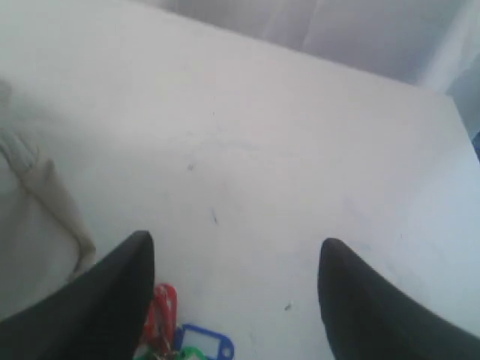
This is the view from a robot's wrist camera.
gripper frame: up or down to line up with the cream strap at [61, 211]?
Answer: Down.
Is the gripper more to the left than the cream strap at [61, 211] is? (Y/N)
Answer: N.
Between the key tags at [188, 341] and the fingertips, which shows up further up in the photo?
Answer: The fingertips.
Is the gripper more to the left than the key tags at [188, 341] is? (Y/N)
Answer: N.
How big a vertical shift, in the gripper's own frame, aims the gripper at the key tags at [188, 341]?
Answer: Down by 6.2 inches.
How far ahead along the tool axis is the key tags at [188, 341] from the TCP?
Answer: 4.8 inches.
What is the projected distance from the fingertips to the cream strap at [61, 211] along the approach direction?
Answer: 5.8 inches.
